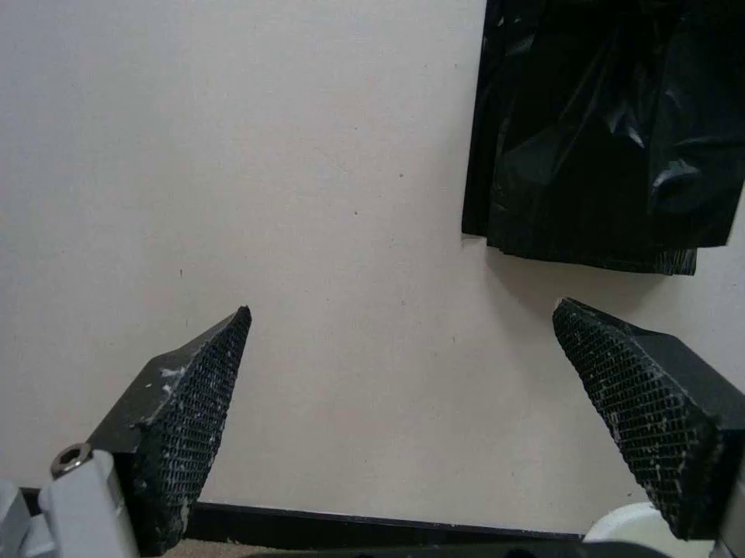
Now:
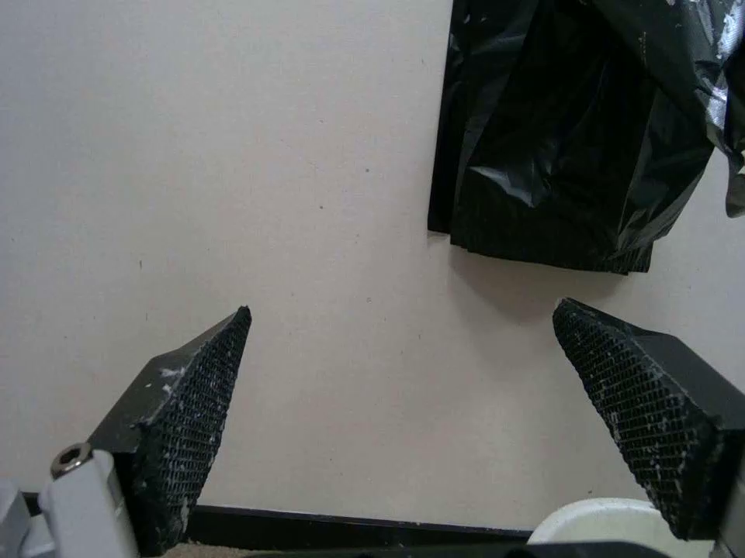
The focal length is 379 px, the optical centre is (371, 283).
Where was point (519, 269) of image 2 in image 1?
[555, 270]
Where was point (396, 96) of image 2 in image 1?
[430, 101]
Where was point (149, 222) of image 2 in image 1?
[189, 231]
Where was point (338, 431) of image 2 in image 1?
[373, 433]
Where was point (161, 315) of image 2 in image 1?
[200, 321]
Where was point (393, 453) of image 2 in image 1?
[428, 456]
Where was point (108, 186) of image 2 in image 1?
[150, 197]
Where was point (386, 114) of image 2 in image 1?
[419, 119]
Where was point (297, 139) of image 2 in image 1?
[332, 146]
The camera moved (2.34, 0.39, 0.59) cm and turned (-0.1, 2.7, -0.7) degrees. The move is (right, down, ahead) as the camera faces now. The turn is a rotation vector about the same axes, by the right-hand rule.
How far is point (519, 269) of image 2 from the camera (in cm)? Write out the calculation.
Match in image 1: (555, 270)
Lens distortion: small
Without the rotation = (555, 270) rotated by (0.1, -2.7, 0.7) degrees = (534, 272)
Disparity in x = 534 − 519 = 15 px
Pixels from centre = 534 − 371 = 163 px
Depth = (focal length × move right − pixels from centre × move ahead) / disparity = (379 × 2.34 − 163 × 0.59) / 15 = (886.86 − 96.17) / 15 = 790.69 / 15 = 52.7 cm
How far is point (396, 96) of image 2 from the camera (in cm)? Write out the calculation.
Match in image 1: (430, 101)
Lens distortion: small, but non-square pixels can throw off triangulation
Estimated depth ≈ 49.6 cm
